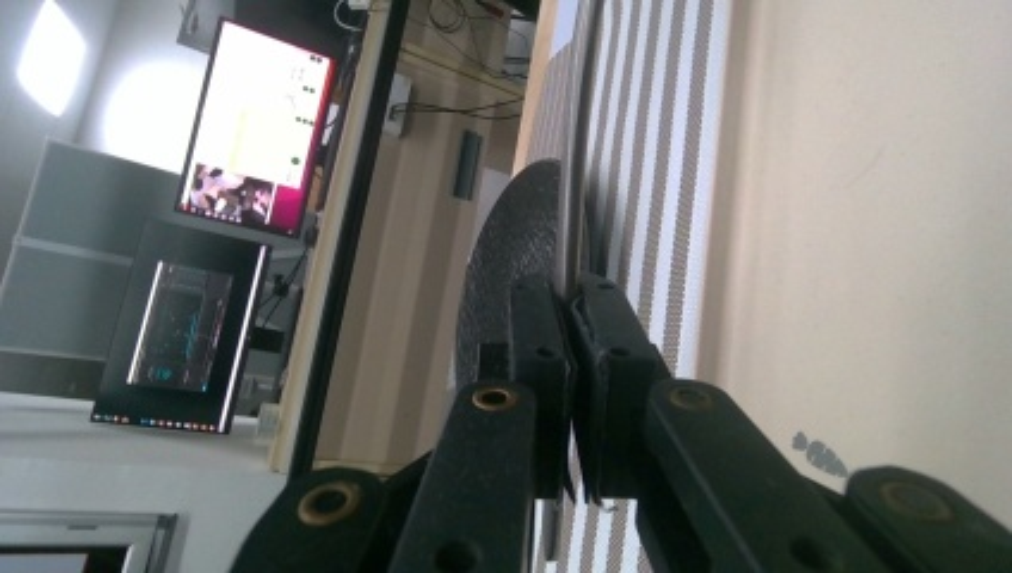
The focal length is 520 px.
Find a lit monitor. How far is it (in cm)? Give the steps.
Location: (256, 125)
Endpoints: (235, 222), (279, 39)
Size in the image = √((279 - 235)² + (222 - 39)²) = 188 px
Real size ≈ 58.3 cm
Depth = focal length · real size / size in the image = 520 · 58.3 / 188 = 161.3 cm
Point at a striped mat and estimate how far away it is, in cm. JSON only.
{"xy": [650, 156], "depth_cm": 29.4}
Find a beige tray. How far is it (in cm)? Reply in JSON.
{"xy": [886, 239], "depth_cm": 16.4}
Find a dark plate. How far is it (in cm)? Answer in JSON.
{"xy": [509, 251], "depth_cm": 41.9}
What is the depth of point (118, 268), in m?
1.691
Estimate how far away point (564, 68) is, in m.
0.432
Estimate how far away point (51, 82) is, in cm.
299.9
